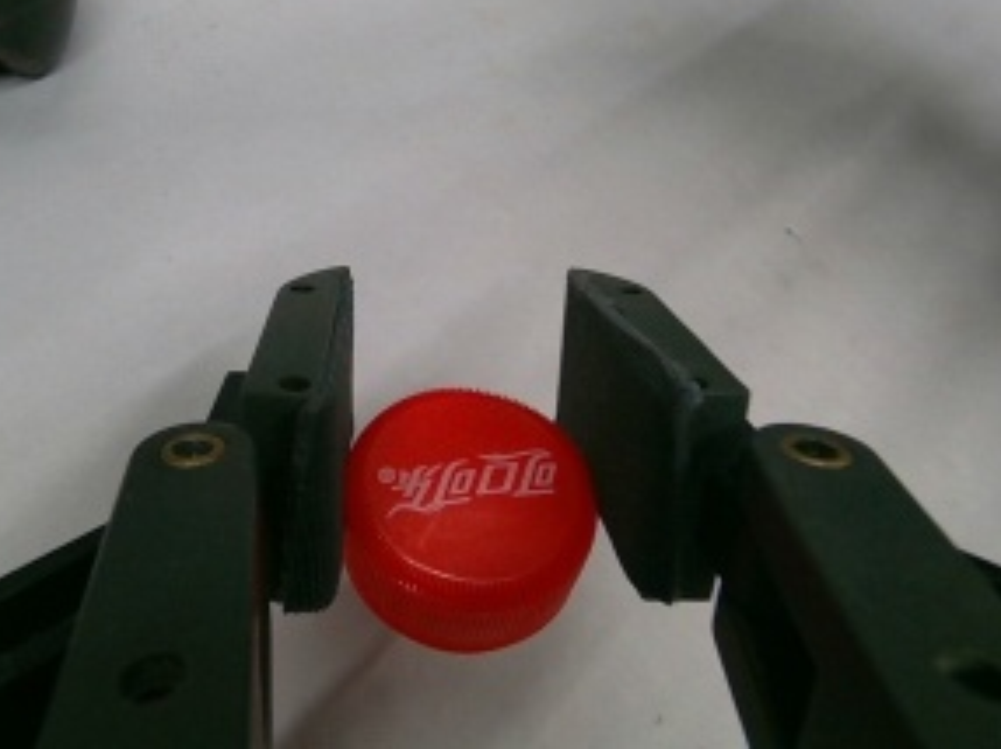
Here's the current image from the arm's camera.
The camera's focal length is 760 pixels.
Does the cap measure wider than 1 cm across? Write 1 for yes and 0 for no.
1
